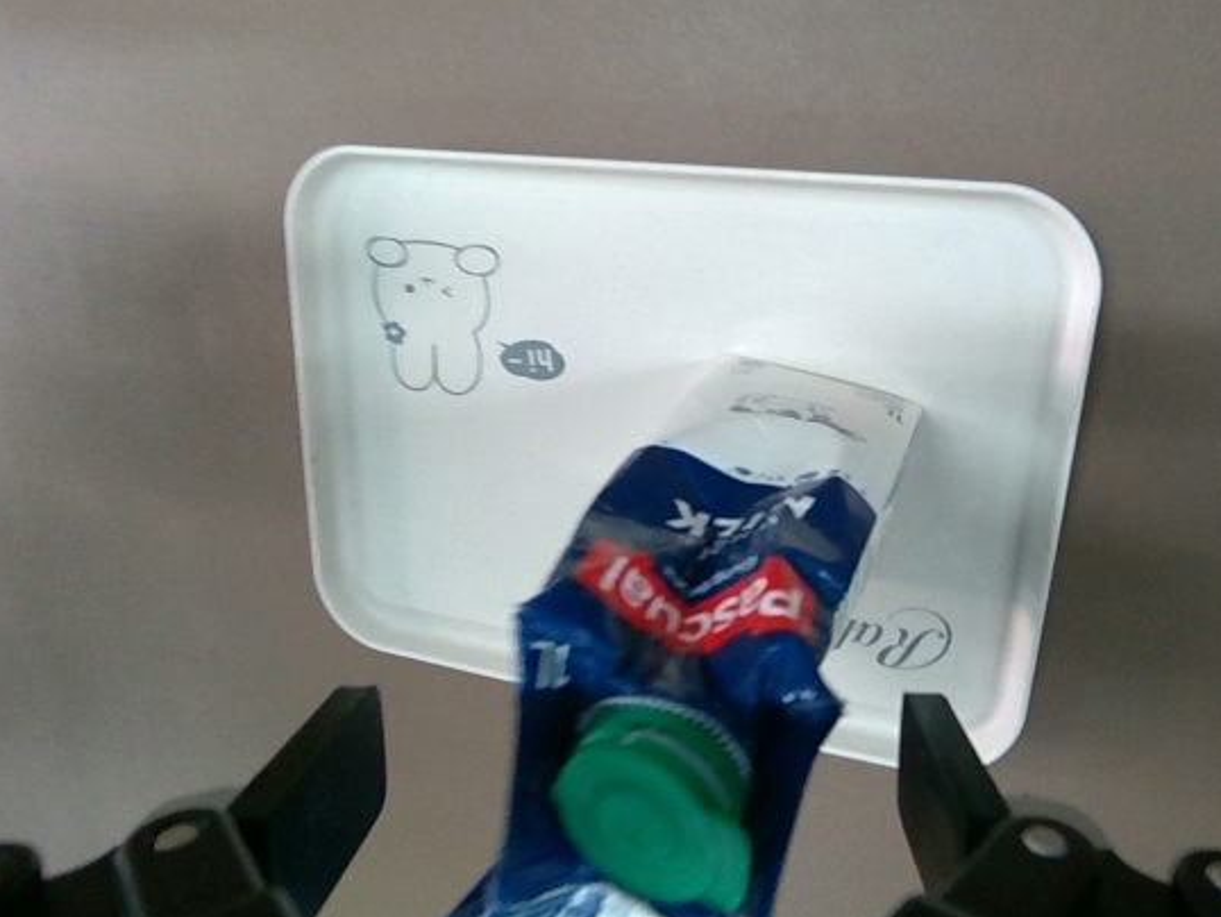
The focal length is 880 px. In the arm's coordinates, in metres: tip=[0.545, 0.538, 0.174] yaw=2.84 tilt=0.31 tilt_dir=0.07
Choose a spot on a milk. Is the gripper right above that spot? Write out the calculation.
Milk: pixel (716, 600)
Going straight down, the gripper lands at: (650, 715)
Error right in the image ~ 0.011 m
Error up in the image ~ 0.022 m
Image right, in the arm's axes = (cos(yaw), sin(yaw)) = (cos(2.84), sin(2.84)) = (-0.955, 0.297)
Image up, in the arm's axes = (-sin(yaw), cos(yaw)) = (-0.297, -0.955)
Move = error right * image right + error up * image up = 0.011 * (-0.955, 0.297) + 0.022 * (-0.297, -0.955) = (-0.017, -0.018) m
New position = tip + move = (0.545, 0.538) + (-0.017, -0.018) = (0.528, 0.520) m
Distance to move = sqrt((-0.017)**2 + (-0.018)**2) = 0.025 m
Lined up (within 0.02 m)? 0.025 >= 0.02, so no
